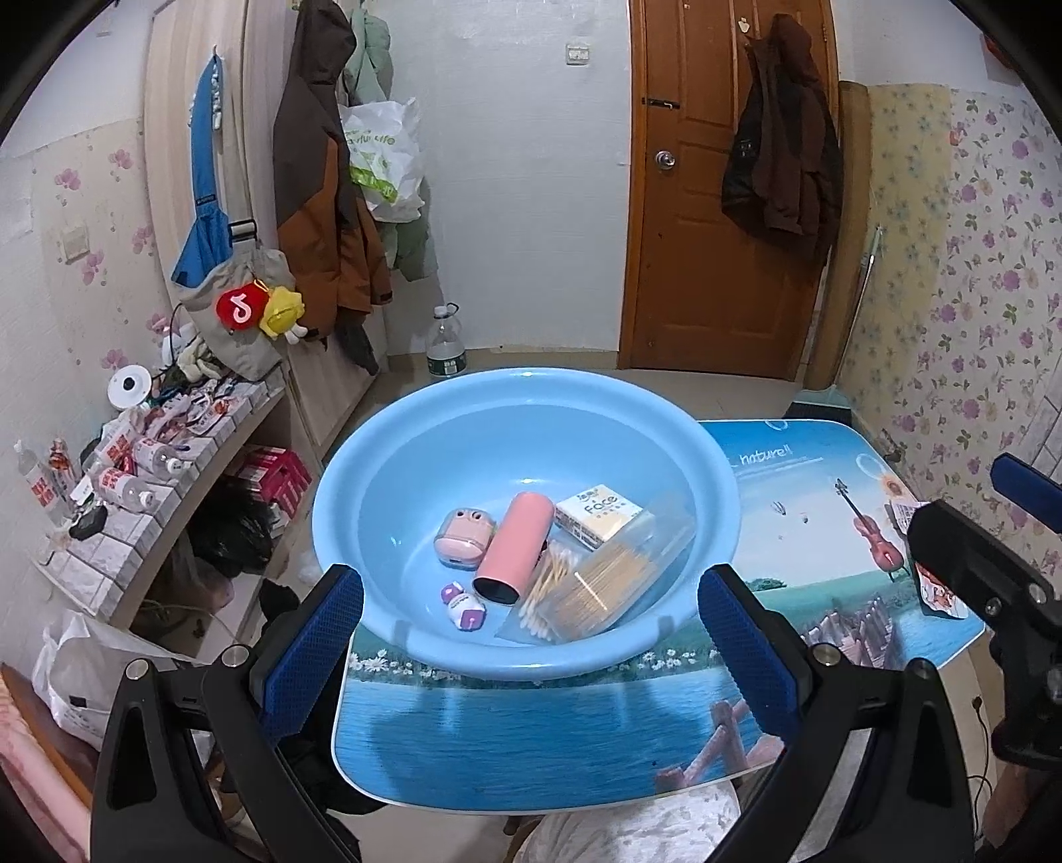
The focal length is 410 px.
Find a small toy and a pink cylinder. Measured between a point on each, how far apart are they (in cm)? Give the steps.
Small toy: at (462, 540), depth ≈ 28.2 cm
Pink cylinder: at (510, 558), depth ≈ 26.6 cm
Offset across the image ≈ 3.6 cm
Depth offset = 28.2 − 26.6 = 1.6 cm
Distance = √(offset across the image² + depth offset²) = √(3.6² + 1.6²) = 3.9 cm
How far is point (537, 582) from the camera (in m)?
0.26
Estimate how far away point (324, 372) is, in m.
1.13
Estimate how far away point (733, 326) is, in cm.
155.2
